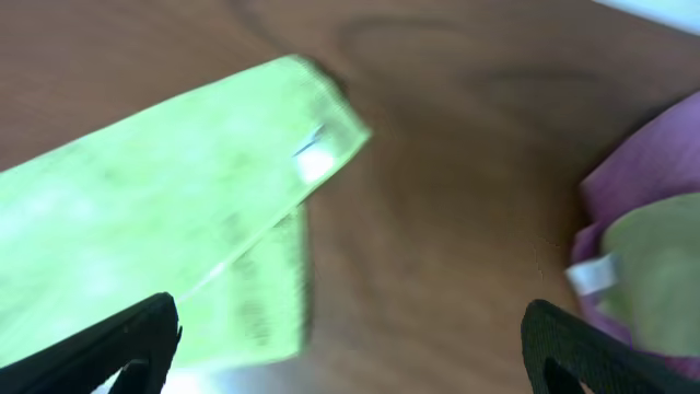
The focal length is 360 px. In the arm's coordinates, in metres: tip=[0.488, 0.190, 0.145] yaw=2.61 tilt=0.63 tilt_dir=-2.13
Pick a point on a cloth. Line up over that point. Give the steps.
Cloth: pixel (156, 208)
Going straight down, the gripper lands at: (343, 289)
Error right in the picture ~ -0.132 m
Error up in the picture ~ 0.055 m
Picture right, in the arm's axes = (cos(yaw), sin(yaw)) = (cos(2.61), sin(2.61)) = (-0.862, 0.507)
Picture up, in the arm's axes = (-sin(yaw), cos(yaw)) = (-0.507, -0.862)
Move = error right * picture right + error up * picture up = -0.132 * (-0.862, 0.507) + 0.055 * (-0.507, -0.862) = (0.086, -0.114) m
Target = tip + move = (0.488, 0.190) + (0.086, -0.114) = (0.574, 0.076) m
Distance to move = sqrt(0.086**2 + (-0.114)**2) = 0.143 m
Lined up before moving (within 0.02 m)? 0.143 >= 0.02, so no
